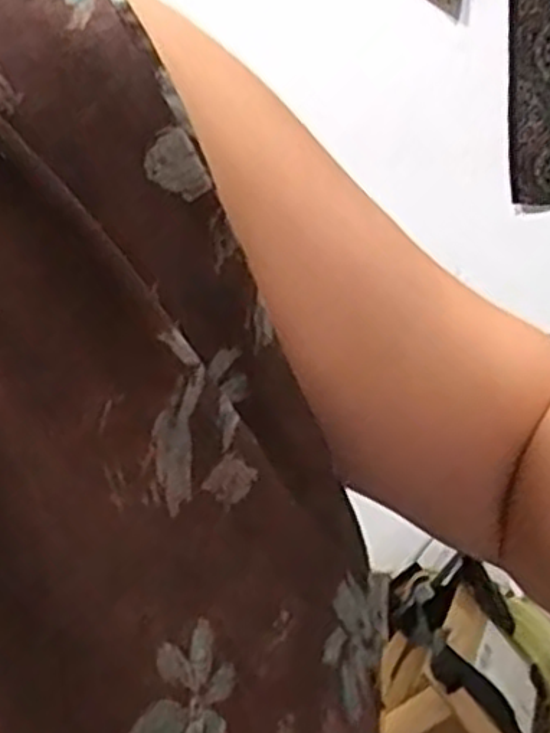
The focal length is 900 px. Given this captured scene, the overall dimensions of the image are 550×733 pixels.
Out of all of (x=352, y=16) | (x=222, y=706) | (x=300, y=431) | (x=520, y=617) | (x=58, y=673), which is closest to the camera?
(x=58, y=673)

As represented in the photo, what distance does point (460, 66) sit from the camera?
0.667m

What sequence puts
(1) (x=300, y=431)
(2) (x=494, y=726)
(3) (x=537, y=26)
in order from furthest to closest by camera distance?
(2) (x=494, y=726), (3) (x=537, y=26), (1) (x=300, y=431)

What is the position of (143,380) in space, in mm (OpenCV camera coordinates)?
(-31, 3, 215)

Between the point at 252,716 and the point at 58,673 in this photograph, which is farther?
the point at 252,716

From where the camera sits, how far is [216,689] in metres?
0.226

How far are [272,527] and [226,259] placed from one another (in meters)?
0.073

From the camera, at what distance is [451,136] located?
2.319ft

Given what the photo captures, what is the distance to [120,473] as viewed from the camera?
0.708ft

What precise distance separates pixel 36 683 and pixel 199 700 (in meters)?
0.042

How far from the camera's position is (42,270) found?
0.655 ft

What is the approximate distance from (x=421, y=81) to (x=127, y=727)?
587 millimetres

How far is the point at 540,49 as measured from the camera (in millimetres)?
634

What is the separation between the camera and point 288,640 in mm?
248

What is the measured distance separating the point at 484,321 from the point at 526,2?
39.2 centimetres

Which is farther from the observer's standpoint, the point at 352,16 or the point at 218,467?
the point at 352,16

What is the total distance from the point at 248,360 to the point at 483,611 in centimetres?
77.6

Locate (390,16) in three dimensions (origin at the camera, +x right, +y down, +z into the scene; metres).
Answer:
(0.088, -0.267, 0.672)

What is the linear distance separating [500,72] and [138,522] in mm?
543

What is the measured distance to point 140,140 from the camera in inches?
8.80

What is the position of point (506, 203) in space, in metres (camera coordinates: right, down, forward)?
(0.187, -0.132, 0.723)

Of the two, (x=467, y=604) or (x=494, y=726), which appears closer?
(x=494, y=726)

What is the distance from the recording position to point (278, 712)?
0.240 m
